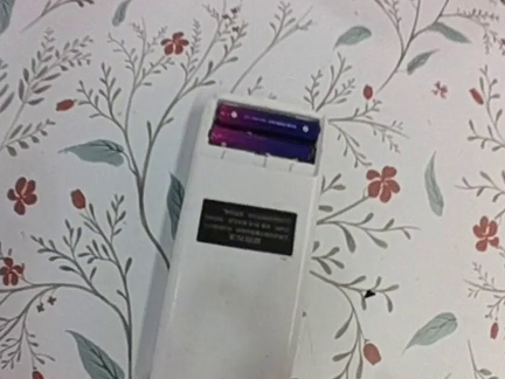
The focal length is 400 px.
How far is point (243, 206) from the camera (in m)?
0.154
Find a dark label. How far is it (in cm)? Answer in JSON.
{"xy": [232, 225], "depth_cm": 15.3}
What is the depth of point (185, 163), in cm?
17.4
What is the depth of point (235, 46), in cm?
18.5
